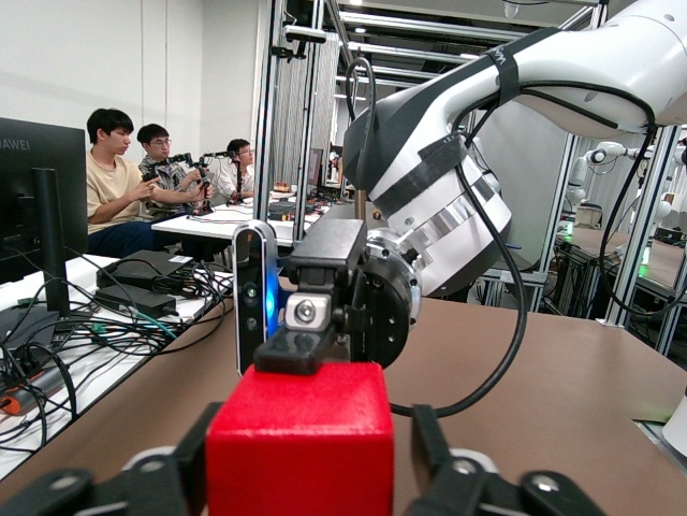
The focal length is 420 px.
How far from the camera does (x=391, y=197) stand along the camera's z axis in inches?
13.68

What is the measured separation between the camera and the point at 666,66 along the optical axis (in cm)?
35.6

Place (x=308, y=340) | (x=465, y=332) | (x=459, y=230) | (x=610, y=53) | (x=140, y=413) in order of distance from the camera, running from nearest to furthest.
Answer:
(x=308, y=340), (x=459, y=230), (x=610, y=53), (x=140, y=413), (x=465, y=332)

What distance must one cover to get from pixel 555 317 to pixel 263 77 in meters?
1.227

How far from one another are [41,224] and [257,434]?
1.011 m

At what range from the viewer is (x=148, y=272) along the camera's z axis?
47.16 inches

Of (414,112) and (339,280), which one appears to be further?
(414,112)

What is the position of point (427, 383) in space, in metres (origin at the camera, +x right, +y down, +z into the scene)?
(0.166, 0.247, 0.853)

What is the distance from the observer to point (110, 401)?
0.676 meters

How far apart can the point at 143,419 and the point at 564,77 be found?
70.9 cm

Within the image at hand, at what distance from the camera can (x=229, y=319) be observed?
106.3cm

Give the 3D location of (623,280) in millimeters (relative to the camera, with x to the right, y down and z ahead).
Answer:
(922, 58, 1377)

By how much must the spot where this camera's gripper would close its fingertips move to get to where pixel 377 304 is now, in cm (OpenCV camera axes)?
(3.1, -3.4, 11.7)

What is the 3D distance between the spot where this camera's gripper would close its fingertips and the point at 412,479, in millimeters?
492

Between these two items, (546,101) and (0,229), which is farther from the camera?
(0,229)

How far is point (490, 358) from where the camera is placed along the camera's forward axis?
1.006 meters

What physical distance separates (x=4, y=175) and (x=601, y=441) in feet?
4.004

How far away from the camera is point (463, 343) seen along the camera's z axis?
1.078 m

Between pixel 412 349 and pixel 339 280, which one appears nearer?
pixel 339 280

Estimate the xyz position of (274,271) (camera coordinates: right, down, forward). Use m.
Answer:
(-0.045, 0.005, 0.258)

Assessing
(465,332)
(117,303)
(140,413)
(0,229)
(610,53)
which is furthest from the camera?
(465,332)

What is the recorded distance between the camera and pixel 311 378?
0.481 feet

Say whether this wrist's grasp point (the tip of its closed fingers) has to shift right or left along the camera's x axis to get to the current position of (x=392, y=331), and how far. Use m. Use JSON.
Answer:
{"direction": "right", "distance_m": 0.041}

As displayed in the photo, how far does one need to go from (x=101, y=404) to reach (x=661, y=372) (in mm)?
1237

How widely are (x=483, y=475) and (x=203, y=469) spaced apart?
0.083 metres

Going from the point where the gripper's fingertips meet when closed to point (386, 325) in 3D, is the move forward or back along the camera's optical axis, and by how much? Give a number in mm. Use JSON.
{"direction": "forward", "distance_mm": 117}

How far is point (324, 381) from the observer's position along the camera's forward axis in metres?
0.146
